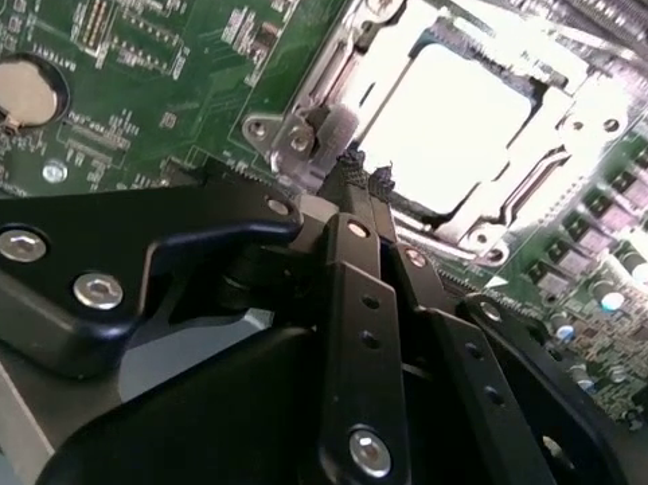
[request] I want the one farther from the camera, pixel [572, 188] or the coin battery at [23, 92]. Reply in plain English.
[reply] Farther: pixel [572, 188]
[request] Where along the depth axis is the cpu cover at [562, 165], counting from the camera in millimetres? Reply in plain English.
[reply] About 168 millimeters.
[request] Estimate the real-world distance between the coin battery at [23, 92] and the cpu cover at [562, 165]. (in millimetres) Reply in plain English.
[reply] About 165 millimeters apart.
[request] In this picture, how far from the camera is pixel [547, 27] in millimetres? Reply in plain English.
[reply] Around 148 millimeters.
[request] Work out how far pixel [296, 360] is from the camera's viewpoint. (in millimetres) Reply in plain English.
[reply] Maybe 82 millimeters.
[request] Measure pixel [572, 188] to pixel [308, 139], straight line. (in millimetres) Reply in plain English.
[reply] It comes to 89 millimeters.
